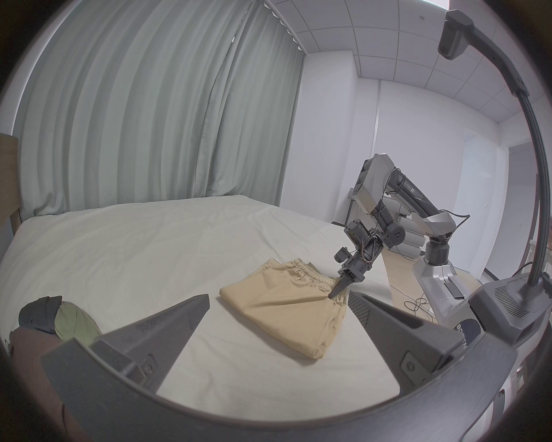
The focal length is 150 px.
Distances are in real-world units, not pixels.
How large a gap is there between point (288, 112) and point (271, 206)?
150.6 cm

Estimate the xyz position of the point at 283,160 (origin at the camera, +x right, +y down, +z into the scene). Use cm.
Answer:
(11.6, -91.8, 216.0)

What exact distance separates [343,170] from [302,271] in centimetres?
234.4

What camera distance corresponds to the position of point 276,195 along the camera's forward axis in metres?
2.30

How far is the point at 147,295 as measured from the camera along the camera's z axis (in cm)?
24.8

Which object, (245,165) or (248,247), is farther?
(245,165)

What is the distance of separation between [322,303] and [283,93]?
7.579 ft

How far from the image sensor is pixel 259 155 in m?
1.77

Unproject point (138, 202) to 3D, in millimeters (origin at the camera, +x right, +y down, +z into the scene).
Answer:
(-983, -137, 828)

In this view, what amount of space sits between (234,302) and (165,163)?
1.15 metres

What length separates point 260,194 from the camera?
2015 millimetres

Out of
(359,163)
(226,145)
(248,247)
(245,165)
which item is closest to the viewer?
(248,247)

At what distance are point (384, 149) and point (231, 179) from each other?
2.48 metres

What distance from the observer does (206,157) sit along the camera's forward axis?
1.17m

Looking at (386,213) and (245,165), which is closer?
(386,213)

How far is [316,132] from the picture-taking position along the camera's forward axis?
1901 mm

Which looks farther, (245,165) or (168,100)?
(245,165)

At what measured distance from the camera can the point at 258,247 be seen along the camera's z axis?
577mm

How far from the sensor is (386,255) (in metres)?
1.84

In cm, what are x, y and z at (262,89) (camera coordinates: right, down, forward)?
(-15.6, -147.7, 134.1)

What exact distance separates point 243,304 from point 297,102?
8.469ft

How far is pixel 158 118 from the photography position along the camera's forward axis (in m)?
0.74

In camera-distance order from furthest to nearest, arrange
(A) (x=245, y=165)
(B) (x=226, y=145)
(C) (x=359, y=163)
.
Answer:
(C) (x=359, y=163)
(A) (x=245, y=165)
(B) (x=226, y=145)
